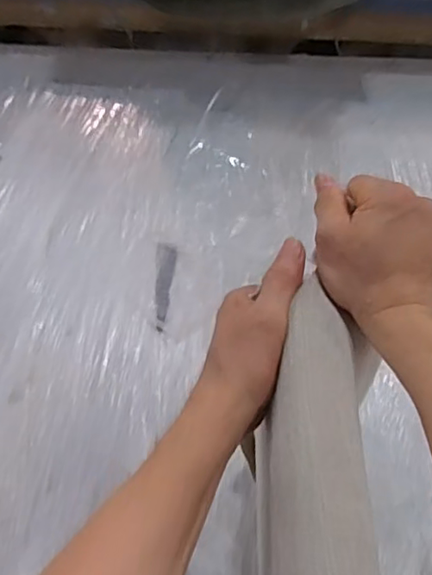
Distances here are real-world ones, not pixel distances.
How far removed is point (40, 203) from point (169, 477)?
0.789 metres

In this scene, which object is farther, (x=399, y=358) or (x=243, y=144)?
(x=243, y=144)

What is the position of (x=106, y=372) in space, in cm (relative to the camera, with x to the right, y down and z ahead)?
(-15.5, 12.7, 88.2)

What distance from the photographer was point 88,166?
1102 mm

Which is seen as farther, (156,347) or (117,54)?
(117,54)

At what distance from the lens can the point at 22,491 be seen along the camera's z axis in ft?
2.618

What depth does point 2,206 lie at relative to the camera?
1.064 m

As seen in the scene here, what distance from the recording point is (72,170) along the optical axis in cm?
109.9

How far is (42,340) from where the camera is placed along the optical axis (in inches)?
36.07

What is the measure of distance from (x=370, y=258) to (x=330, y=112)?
80.8 cm

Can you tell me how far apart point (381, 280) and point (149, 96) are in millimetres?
897

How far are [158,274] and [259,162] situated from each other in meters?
0.283

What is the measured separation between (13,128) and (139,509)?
962 millimetres

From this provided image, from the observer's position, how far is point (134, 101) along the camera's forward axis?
3.858ft

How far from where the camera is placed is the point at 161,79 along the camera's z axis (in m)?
1.217

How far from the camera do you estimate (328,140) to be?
3.575 ft

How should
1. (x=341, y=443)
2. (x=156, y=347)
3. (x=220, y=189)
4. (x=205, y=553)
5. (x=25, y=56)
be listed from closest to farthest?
(x=341, y=443) → (x=205, y=553) → (x=156, y=347) → (x=220, y=189) → (x=25, y=56)

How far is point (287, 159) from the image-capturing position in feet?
3.517

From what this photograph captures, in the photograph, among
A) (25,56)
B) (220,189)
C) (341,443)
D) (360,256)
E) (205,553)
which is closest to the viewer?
(341,443)

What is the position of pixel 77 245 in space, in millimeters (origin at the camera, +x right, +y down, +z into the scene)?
(-219, -64, 1006)

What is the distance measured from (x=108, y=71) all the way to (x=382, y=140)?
55.4 cm

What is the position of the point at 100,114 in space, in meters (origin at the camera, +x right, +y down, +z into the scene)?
(-0.206, -0.315, 1.160)

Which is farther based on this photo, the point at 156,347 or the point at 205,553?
the point at 156,347
